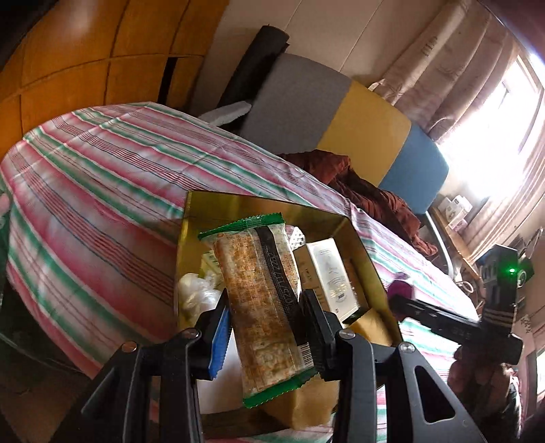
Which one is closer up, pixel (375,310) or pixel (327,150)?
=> Pixel (375,310)
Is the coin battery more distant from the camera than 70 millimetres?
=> No coin battery visible
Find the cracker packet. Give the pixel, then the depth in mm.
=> (262,300), 106 millimetres
